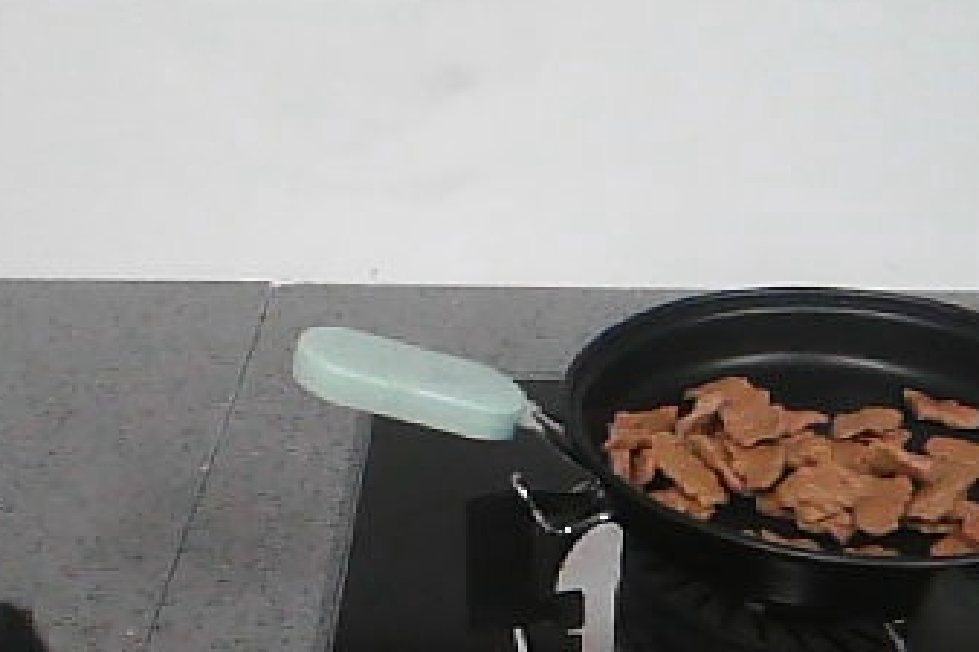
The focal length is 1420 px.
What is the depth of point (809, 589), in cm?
35.9
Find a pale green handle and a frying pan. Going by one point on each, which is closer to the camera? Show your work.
Pale green handle: at (369, 372), depth ~ 37.9 cm
Frying pan: at (832, 349), depth ~ 49.0 cm
Comparison: 37.9 < 49.0
Closer: pale green handle
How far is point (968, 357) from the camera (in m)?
0.47
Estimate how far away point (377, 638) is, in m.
0.46
